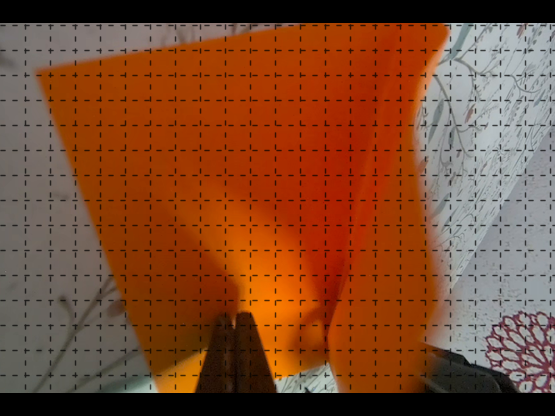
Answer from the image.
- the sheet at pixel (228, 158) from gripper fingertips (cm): 5.9
